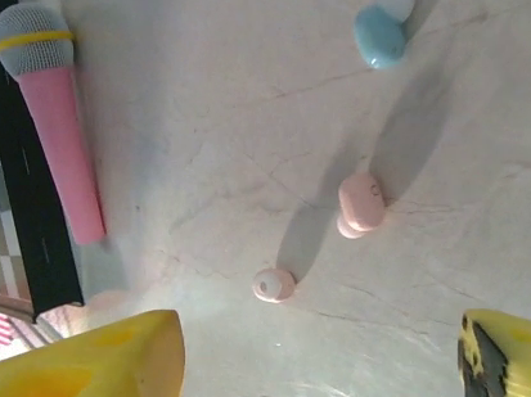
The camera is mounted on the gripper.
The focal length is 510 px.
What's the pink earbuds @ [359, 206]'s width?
0.7 inches
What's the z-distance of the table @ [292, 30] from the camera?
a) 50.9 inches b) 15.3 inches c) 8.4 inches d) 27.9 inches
c
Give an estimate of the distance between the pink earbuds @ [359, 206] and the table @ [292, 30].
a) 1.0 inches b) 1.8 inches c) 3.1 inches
c
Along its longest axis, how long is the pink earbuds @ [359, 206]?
0.9 inches
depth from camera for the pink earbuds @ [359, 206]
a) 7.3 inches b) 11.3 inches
a
